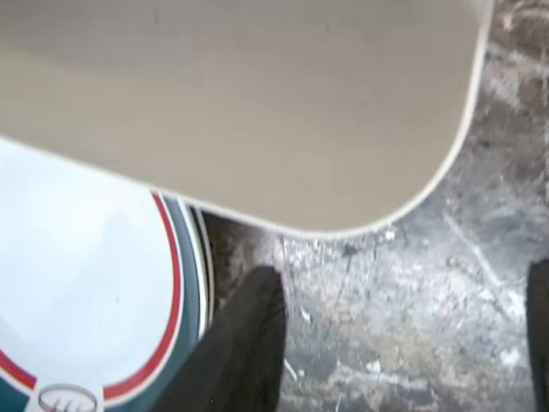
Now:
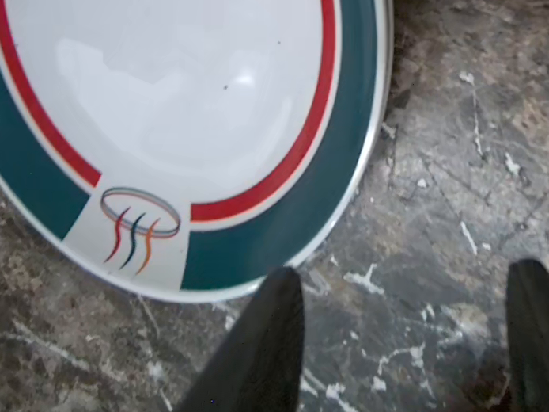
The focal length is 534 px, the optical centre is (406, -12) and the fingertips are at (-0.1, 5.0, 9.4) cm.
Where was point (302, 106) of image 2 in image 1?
[164, 311]
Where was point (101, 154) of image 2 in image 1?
[36, 364]
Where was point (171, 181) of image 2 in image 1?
[87, 373]
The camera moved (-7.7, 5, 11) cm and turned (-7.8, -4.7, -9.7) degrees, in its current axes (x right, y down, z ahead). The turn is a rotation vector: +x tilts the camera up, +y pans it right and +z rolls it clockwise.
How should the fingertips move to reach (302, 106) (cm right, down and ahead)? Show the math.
In image 1: (164, 311)
Lens distortion: small
Corrected for the turn = (164, 311) rotated by (7.8, 4.7, 9.7) degrees = (188, 174)
Disparity in x = 188 - 302 = -114 px
Pixels from centre = 188 - 406 = -218 px
Depth = (focal length * move right - pixels from centre * move ahead) / disparity = (534 * (-7.7) - (-218) * 11) / (-114) = (-4111.8 - (-2398)) / (-114) = -1713.8 / (-114) = 15.0 cm
Right of the camera ≈ -2.9 cm
Down from the camera ≈ 3.1 cm
From the fingertips = (right, down, depth) - fingertips = (-2.9, 3.1, 15.0) - (-0.1, 5.0, 9.4) = (-2.8, -1.9, 5.6) cm
Between the fingers? no
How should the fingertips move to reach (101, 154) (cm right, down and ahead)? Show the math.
In image 1: (36, 364)
Lens distortion: small, but non-square pixels can throw off triangulation
Depth ≈ 19.4 cm
Right of the camera ≈ -11.1 cm
Down from the camera ≈ 5.7 cm
From the fingertips = (right, down, depth) - fingertips = (-11.1, 5.7, 19.4) - (-0.1, 5.0, 9.4) = (-11.0, 0.7, 10.0) cm
Between the fingers? no
